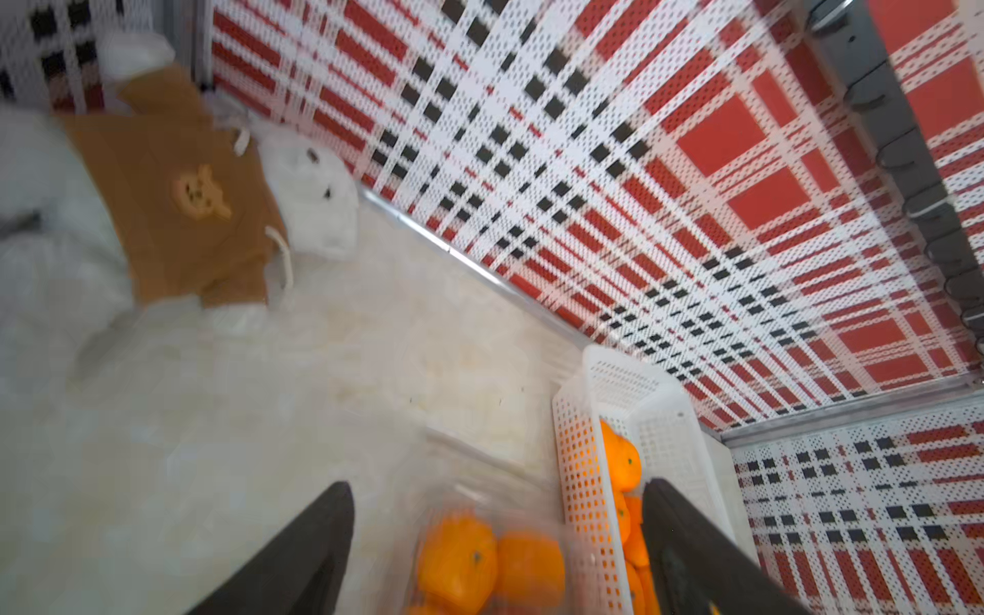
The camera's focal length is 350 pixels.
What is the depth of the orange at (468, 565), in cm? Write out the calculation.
True span ≈ 7.2 cm
Edge pixels: (424, 539), (495, 581)
Span in pixels = √((495 − 424)² + (581 − 539)²) = 82 px
Depth = focal length × true span ÷ span in pixels = 350 × 7.2 ÷ 82 = 30.7 cm
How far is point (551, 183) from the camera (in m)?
0.477
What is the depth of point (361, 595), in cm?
28.6
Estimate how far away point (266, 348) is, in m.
0.320
